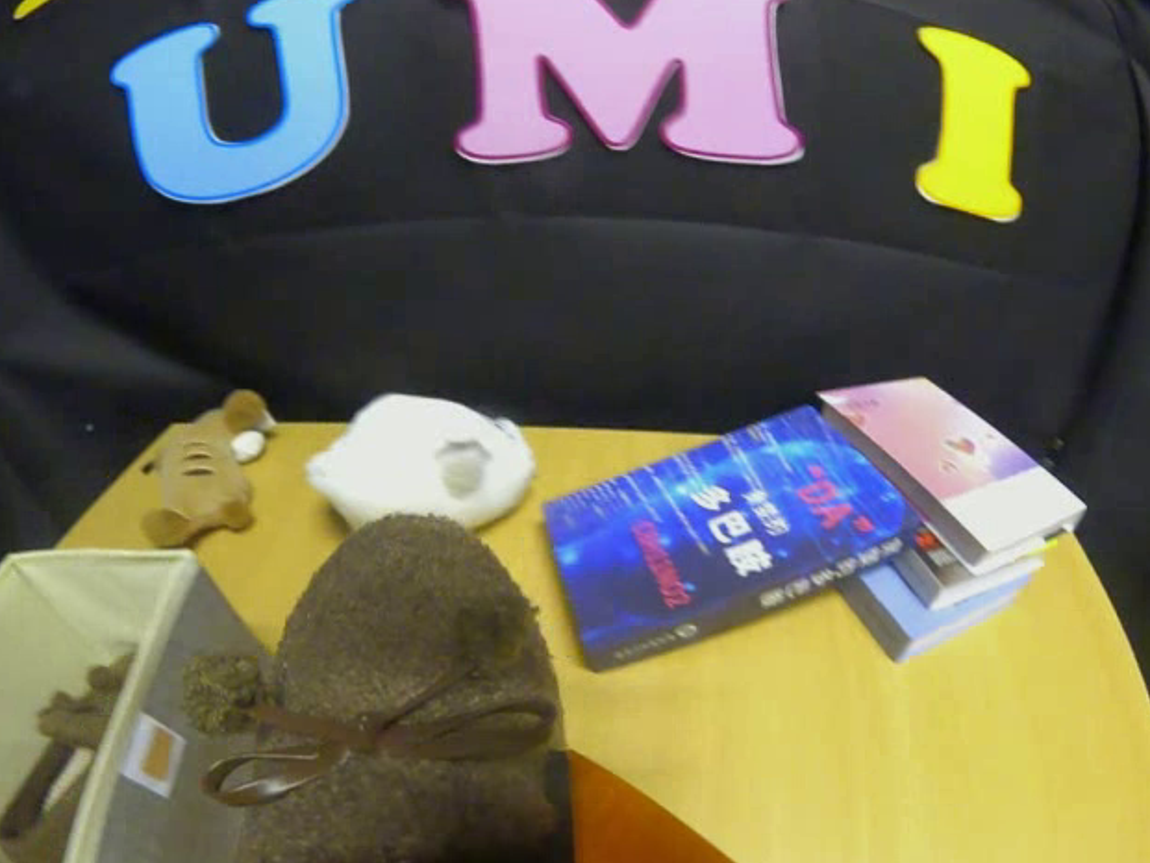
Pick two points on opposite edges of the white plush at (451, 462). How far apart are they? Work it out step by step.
Real span ≈ 19.6 cm
Opposite edges: (310, 460), (536, 464)
Span in the image = √((536 − 310)² + (464 − 460)²) = 226 px
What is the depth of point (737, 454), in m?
0.492
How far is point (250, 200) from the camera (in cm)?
56.3
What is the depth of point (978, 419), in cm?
49.8
